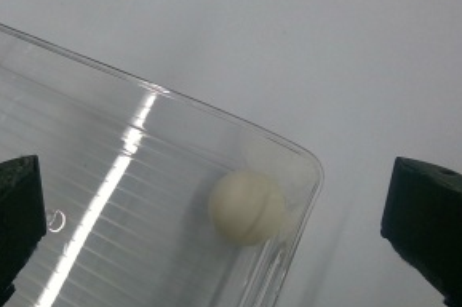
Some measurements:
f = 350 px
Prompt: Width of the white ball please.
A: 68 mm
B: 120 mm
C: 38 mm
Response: C: 38 mm

